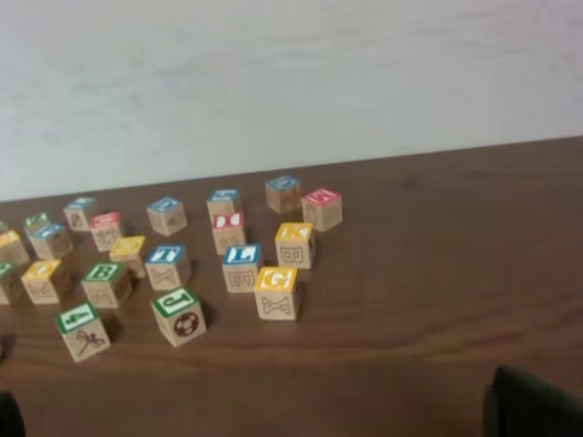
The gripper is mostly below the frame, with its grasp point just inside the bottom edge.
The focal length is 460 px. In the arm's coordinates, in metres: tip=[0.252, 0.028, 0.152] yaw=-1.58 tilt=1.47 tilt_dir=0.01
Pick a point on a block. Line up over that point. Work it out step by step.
Block: at (176, 306)
Going straight down, the gripper lands: below the picture
Offset right in the picture ≈ -0.071 m
Offset up in the picture ≈ 0.214 m
Picture right, in the arm's axes = (cos(yaw), sin(yaw)) = (cos(-1.58), sin(-1.58)) = (-0.009, -1.000)
Picture up, in the arm's axes = (-sin(yaw), cos(yaw)) = (1.000, -0.009)
Move = offset right × picture right + offset up × picture up = -0.071 × (-0.009, -1.000) + 0.214 × (1.000, -0.009) = (0.215, 0.069) m
New position = tip + move = (0.252, 0.028) + (0.215, 0.069) = (0.467, 0.097) m
Distance to move = √(0.215² + 0.069²) = 0.226 m
Already lined up (within 0.02 m)? 0.226 ≥ 0.02, so no
